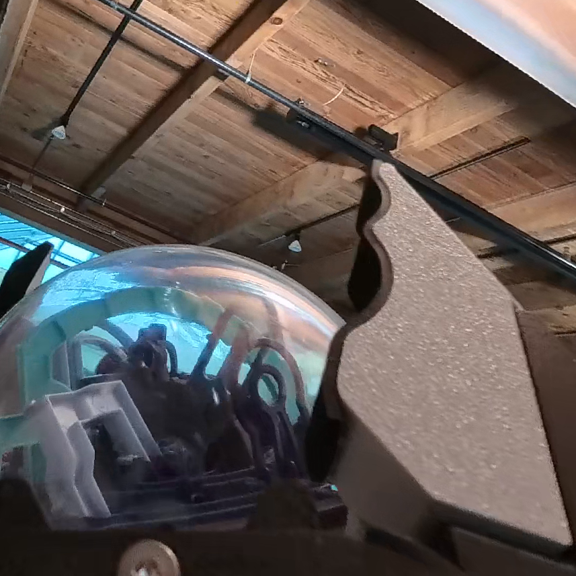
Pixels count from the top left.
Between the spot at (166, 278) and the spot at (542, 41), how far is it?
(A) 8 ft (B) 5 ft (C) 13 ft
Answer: (A) 8 ft
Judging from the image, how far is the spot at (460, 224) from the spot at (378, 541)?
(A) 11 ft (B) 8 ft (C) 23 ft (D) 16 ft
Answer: (D) 16 ft
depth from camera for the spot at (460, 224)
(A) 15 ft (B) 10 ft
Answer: (A) 15 ft
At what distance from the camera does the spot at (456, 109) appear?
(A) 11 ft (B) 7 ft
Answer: (A) 11 ft
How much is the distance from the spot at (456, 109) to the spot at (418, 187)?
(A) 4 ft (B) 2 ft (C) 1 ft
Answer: (B) 2 ft
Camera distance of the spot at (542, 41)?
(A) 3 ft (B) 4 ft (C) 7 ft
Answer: (C) 7 ft
